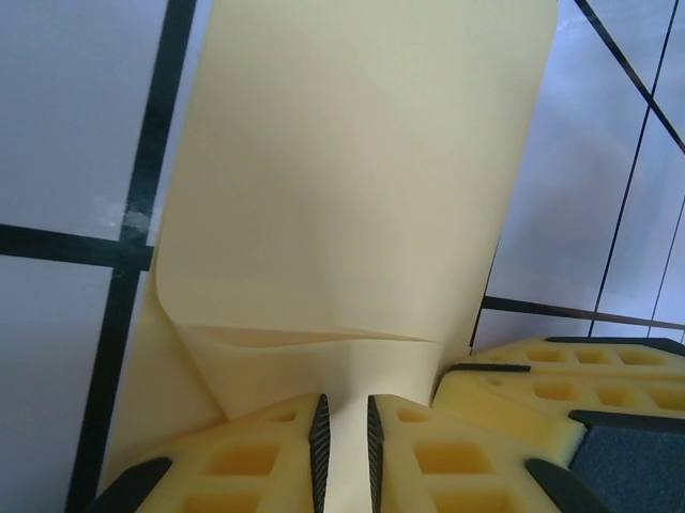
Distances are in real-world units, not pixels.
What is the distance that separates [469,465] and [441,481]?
0.01 m

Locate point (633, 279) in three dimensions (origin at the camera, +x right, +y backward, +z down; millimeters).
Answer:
(153, -219, 11)

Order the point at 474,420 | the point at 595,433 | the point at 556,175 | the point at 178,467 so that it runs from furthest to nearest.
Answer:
the point at 556,175 > the point at 474,420 > the point at 595,433 > the point at 178,467

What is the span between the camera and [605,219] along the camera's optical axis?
0.18 meters

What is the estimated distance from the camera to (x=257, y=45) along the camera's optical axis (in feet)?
0.23

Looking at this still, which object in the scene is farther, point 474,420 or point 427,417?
point 474,420

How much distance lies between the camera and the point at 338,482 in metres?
0.10

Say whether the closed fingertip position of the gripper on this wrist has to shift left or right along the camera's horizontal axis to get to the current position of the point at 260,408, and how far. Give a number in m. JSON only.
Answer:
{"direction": "left", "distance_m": 0.017}

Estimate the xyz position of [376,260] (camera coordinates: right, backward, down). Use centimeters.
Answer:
(0.8, -9.7, 0.0)

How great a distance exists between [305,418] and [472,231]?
0.233ft

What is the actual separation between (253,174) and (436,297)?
6.3 centimetres

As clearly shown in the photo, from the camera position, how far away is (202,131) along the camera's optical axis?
0.07 metres

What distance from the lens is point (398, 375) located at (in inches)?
4.36

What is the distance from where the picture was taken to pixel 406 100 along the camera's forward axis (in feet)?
0.31

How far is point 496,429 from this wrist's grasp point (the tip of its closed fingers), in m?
0.04

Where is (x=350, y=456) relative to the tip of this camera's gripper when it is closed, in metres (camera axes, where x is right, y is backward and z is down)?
(0.001, -0.011, 0.015)

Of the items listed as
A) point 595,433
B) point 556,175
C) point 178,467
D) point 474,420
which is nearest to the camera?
point 178,467

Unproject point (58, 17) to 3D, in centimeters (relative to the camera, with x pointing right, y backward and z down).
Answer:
(-3.6, -5.3, -3.1)

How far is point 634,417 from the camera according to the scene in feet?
0.29

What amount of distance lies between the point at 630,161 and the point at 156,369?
0.21 m

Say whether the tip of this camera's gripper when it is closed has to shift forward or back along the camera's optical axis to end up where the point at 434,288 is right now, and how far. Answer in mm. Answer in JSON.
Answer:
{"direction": "forward", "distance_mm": 20}

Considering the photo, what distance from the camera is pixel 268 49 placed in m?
0.07

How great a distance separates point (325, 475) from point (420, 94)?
0.291 ft

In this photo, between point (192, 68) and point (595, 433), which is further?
point (595, 433)

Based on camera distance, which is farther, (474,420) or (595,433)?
(474,420)

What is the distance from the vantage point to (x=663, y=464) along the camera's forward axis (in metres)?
0.08

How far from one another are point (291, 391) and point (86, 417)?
0.125 feet
